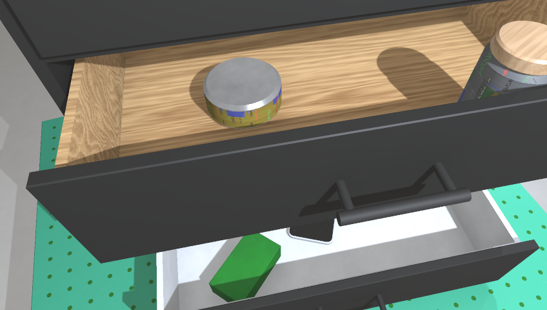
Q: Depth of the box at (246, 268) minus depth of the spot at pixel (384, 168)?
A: Roughly 260 mm
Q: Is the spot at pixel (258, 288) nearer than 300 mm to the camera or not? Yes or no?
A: No
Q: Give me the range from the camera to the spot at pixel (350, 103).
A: Roughly 430 mm
